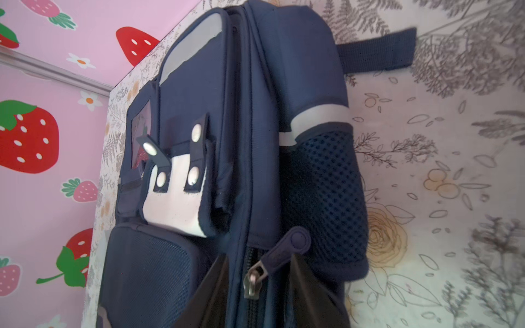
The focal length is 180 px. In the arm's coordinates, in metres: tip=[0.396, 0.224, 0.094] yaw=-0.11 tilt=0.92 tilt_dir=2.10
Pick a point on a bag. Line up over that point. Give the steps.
Bag: at (239, 171)
Spot straight below the gripper: (271, 258)
Error right in the picture ≈ -0.021 m
Error up in the picture ≈ 0.048 m
Picture right, in the arm's axes = (cos(yaw), sin(yaw)) = (cos(-0.11), sin(-0.11)) = (0.994, -0.110)
Picture up, in the arm's axes = (-sin(yaw), cos(yaw)) = (0.110, 0.994)
Move = error right × picture right + error up × picture up = -0.021 × (0.994, -0.110) + 0.048 × (0.110, 0.994) = (-0.016, 0.050) m
Goal = tip + move = (0.396, 0.224) + (-0.016, 0.050) = (0.380, 0.274) m
Length of the move = √((-0.016)² + 0.050²) = 0.052 m
Lined up before the move (within 0.02 m)? 0.052 ≥ 0.02, so no
